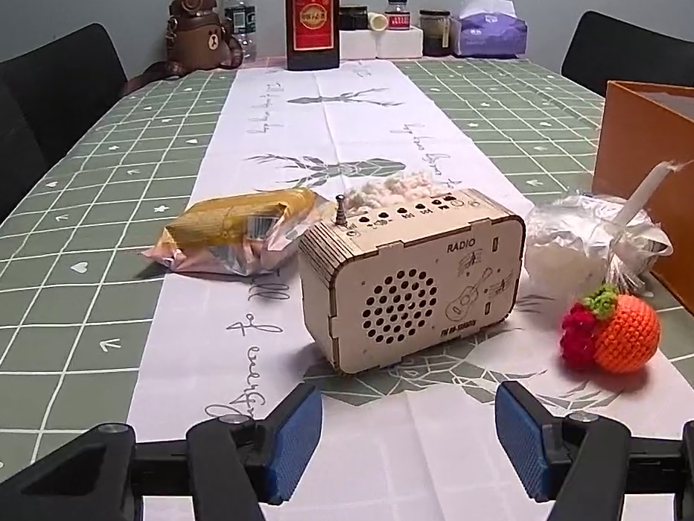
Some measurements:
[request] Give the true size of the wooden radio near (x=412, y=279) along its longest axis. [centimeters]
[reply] That's around 12.3 cm.
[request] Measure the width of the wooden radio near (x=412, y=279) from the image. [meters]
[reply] Around 0.078 m across.
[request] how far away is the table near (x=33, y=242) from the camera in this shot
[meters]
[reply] The camera is 0.398 m from the table near (x=33, y=242).
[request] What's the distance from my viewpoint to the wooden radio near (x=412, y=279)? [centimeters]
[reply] I'd estimate 27.1 cm.
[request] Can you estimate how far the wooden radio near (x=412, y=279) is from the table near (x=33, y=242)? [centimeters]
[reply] Best guess: 34.8 cm.
